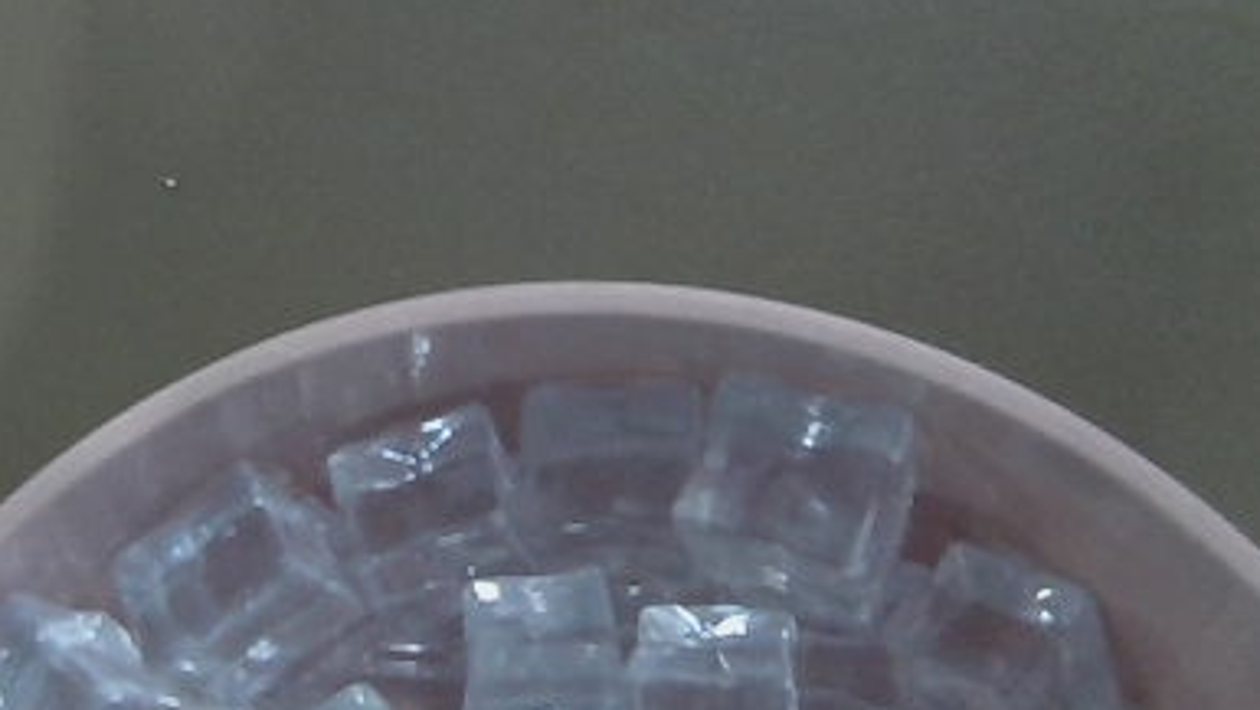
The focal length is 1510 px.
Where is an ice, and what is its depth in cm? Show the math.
Position in the image: (790, 512)
Endpoints: (696, 475), (903, 526)
Span in pixels = sqrt((903 - 696)**2 + (526 - 475)**2) = 213 px
Real span ~ 2.6 cm
Distance = focal length * real span / span in pixels = 1510 * 2.6 / 213 = 18.4 cm
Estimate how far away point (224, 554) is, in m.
0.193
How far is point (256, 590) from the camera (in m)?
0.197
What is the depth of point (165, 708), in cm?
19.8
